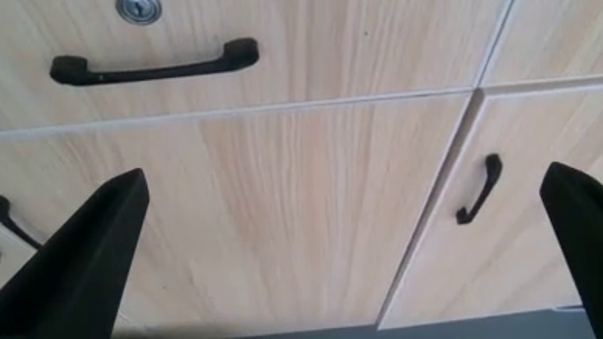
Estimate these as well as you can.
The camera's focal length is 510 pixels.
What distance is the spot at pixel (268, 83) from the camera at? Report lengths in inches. 14.5 inches.
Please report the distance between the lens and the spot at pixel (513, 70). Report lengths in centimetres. 39.3 centimetres.
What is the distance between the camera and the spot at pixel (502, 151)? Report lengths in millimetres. 497 millimetres.
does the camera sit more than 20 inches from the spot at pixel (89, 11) No.
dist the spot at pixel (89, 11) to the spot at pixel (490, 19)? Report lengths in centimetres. 24.8 centimetres.
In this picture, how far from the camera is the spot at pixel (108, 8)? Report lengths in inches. 11.6 inches.
